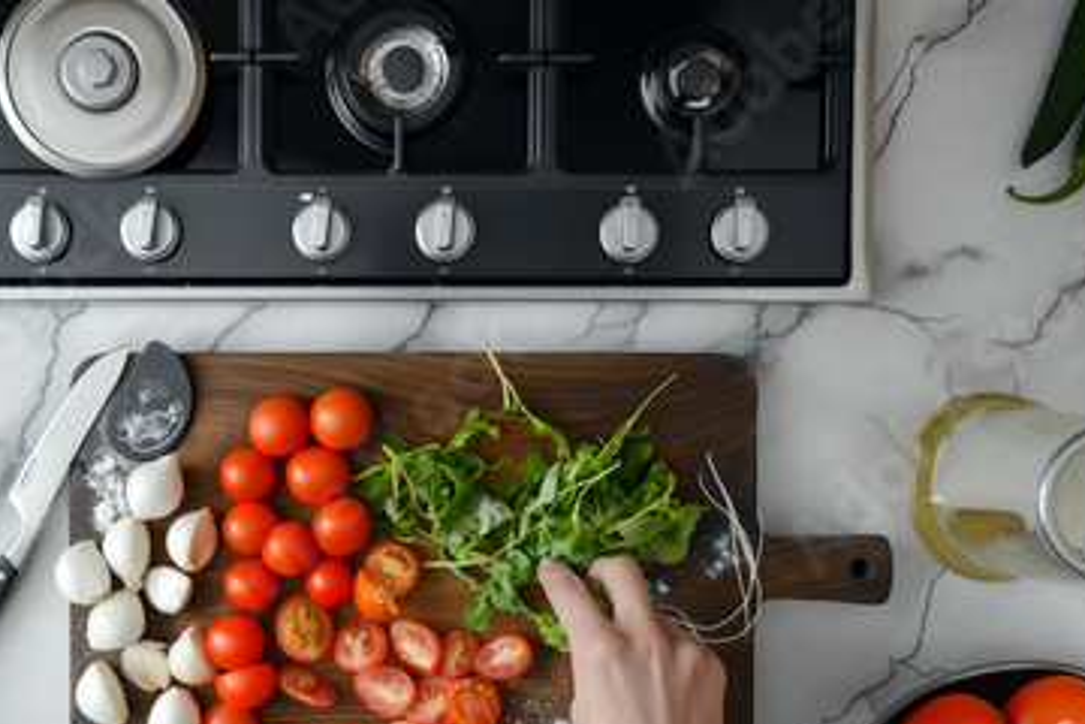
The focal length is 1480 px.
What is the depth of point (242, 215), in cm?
83.8
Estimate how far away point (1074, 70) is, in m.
0.833
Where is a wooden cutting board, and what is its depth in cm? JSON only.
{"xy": [438, 595], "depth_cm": 85.9}
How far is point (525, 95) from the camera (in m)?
0.842
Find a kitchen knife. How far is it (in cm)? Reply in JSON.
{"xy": [28, 511], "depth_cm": 85.3}
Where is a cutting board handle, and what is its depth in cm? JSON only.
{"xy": [827, 568], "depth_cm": 84.4}
